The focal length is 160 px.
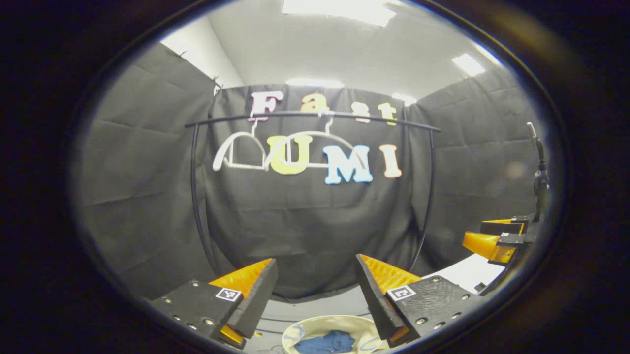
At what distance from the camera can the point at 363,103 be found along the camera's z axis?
45.95 inches

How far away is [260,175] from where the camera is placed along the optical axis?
39.69 inches

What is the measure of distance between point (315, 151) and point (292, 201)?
433mm

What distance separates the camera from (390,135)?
1.071 m

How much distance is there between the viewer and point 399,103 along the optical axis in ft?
3.617

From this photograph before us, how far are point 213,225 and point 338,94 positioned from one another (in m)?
1.560

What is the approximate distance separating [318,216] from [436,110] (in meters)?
1.550

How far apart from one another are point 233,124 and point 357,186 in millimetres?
1060

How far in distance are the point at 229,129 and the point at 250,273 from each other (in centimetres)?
120.3

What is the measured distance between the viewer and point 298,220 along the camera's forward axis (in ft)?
3.273

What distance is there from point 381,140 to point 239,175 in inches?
41.56

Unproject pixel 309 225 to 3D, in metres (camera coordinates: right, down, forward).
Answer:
(-0.033, 0.351, 0.997)

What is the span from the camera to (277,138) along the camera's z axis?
1.064 metres

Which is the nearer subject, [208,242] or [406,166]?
[208,242]

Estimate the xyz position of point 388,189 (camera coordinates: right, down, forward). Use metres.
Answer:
(0.543, 0.091, 1.060)

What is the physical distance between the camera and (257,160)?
102.0cm

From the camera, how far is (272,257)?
931mm

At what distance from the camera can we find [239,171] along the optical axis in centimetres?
98.6

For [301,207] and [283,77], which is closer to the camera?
[301,207]

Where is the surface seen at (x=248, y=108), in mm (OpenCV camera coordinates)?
(-521, -630, 1061)

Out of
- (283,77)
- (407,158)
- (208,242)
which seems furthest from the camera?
(283,77)

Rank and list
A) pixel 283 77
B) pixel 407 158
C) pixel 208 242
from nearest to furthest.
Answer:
pixel 208 242 → pixel 407 158 → pixel 283 77

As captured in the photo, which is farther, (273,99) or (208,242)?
(273,99)
